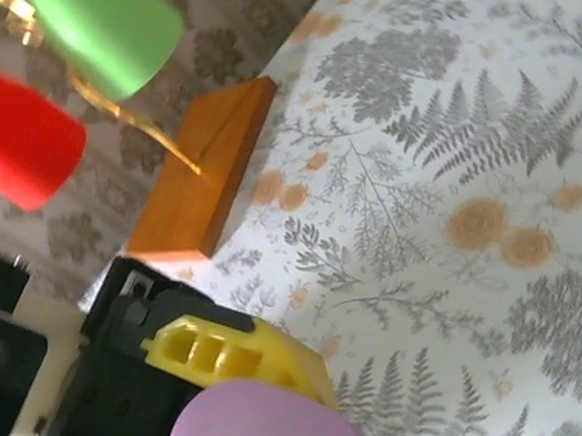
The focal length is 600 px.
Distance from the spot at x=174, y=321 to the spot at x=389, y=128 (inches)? Approx. 14.3 inches.
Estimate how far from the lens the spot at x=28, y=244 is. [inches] Approx. 27.0 inches.
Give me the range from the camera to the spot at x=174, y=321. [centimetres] Approx. 19.1 centimetres.
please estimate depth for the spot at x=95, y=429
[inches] Approx. 7.7 inches.
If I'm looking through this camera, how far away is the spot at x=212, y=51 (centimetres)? Approx. 74.1 centimetres.
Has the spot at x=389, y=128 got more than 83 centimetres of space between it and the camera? No.
